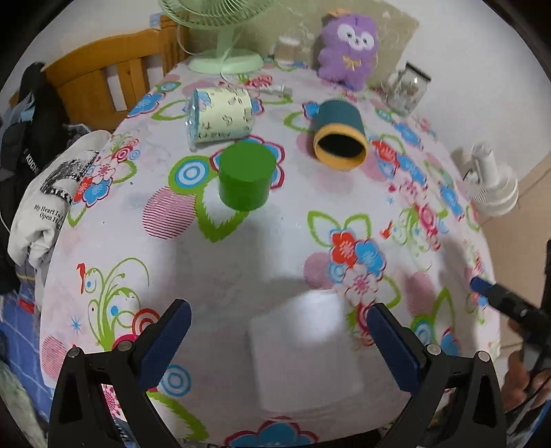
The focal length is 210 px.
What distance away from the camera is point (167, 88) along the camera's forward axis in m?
0.28

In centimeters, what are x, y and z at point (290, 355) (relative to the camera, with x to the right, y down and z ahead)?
(1.1, 9.4, 15.7)

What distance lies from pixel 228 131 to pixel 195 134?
0.124 ft

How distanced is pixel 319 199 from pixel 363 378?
192mm

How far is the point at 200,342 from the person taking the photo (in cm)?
14.8

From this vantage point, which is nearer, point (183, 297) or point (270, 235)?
point (183, 297)

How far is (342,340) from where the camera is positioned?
169 mm

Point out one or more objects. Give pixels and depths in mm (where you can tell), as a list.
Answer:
- jar (405, 88): 338 mm
- bench (262, 248): 191 mm
- teal cup (339, 136)
- green cup (245, 179): 165 mm

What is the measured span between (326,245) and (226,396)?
166 mm

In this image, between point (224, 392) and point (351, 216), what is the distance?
0.706ft

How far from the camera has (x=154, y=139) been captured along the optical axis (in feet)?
0.73

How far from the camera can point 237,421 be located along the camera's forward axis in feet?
0.41

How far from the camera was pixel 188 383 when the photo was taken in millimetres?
131

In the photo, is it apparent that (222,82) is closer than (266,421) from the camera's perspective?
No

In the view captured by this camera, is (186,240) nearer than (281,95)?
Yes

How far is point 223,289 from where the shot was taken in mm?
170

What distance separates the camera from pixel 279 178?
0.750ft

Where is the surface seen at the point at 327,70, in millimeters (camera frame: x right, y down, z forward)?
(117, -398, 367)
